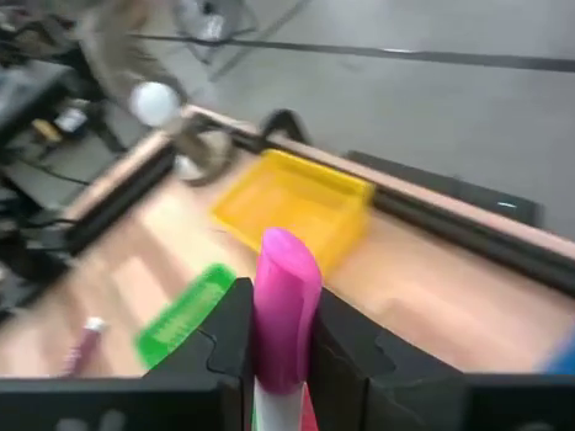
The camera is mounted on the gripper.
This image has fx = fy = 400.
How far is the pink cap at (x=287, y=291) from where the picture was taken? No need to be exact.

8 centimeters

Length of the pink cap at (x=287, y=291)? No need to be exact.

3 centimeters

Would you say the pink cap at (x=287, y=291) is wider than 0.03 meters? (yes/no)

No

